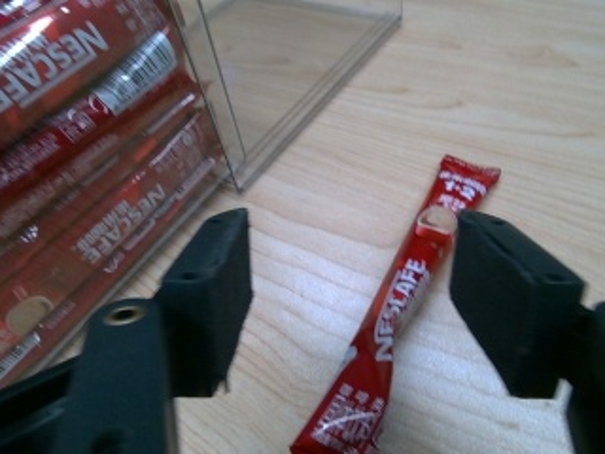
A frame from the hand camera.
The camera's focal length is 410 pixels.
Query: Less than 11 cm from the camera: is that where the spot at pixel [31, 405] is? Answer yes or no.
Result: yes
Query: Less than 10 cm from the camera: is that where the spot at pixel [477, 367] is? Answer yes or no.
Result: no
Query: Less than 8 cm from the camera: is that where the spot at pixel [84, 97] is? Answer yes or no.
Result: no
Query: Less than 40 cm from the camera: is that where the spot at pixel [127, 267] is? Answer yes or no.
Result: yes
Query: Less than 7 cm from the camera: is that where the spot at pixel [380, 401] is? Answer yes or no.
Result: no
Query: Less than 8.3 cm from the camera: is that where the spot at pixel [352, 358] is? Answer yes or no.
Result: no
